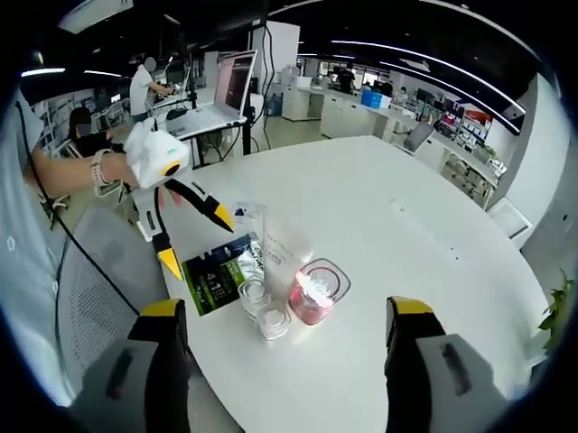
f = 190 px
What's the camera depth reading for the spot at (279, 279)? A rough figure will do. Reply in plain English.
The spot at (279, 279) sits about 178 millimetres away.

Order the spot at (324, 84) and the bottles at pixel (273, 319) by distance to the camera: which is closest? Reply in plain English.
The bottles at pixel (273, 319) is nearer the lens.

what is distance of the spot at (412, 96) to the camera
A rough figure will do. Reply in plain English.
The depth is 3647 millimetres.

